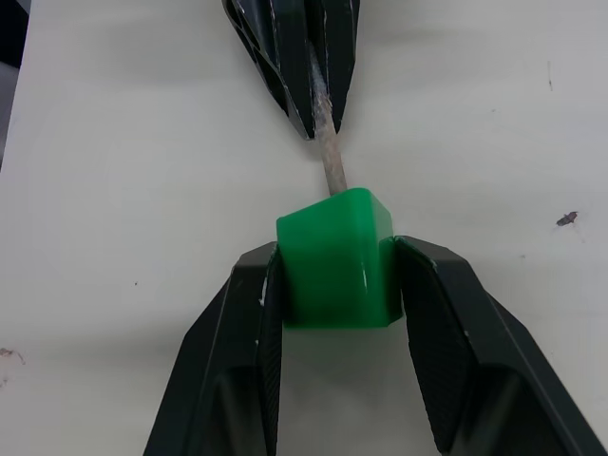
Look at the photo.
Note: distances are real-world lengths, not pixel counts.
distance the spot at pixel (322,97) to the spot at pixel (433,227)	44 mm
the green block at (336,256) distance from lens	81 mm
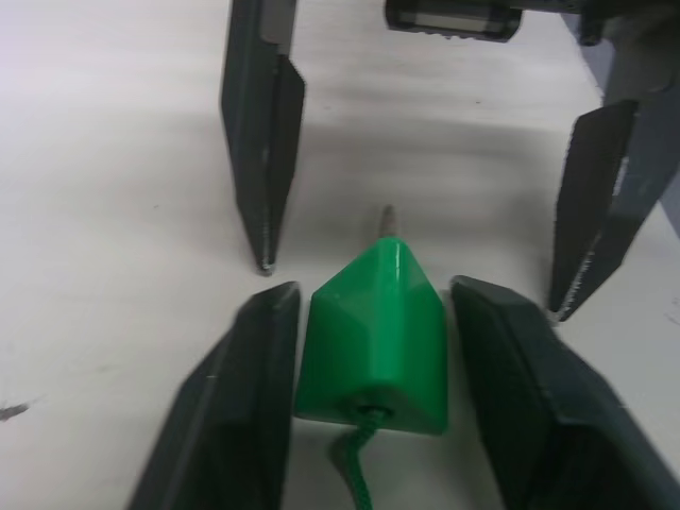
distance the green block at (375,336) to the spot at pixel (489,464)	36 mm
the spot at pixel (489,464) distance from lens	81 mm
